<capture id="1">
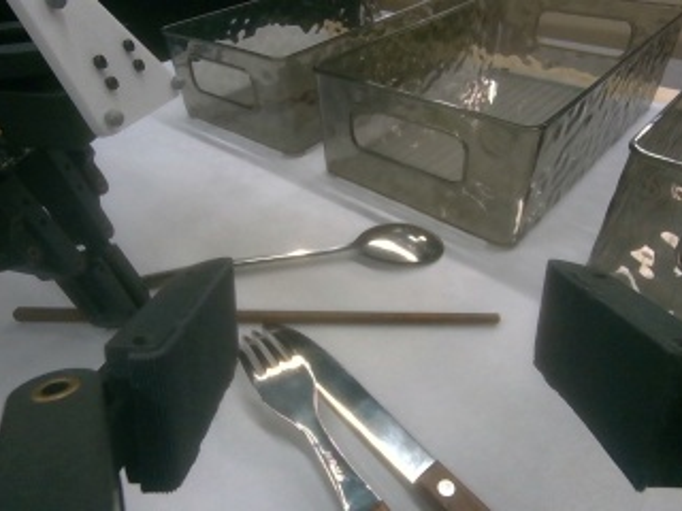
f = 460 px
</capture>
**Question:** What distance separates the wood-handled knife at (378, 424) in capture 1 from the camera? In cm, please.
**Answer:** About 19.1 cm from the camera.

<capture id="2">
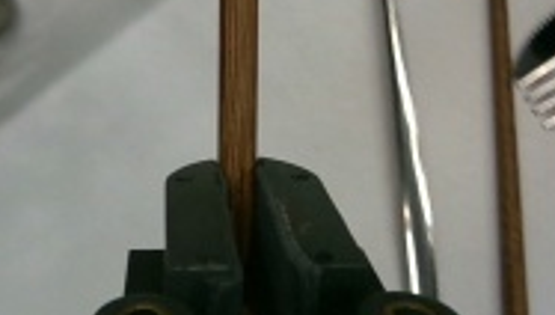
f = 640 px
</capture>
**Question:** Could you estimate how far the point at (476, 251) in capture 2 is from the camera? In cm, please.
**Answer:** Around 21.7 cm.

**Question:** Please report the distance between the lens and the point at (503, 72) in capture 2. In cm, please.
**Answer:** Looks like 23.5 cm.

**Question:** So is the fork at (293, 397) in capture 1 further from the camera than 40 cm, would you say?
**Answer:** No.

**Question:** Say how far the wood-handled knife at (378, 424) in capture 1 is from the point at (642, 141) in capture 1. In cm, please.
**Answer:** Somewhere around 17.0 cm.

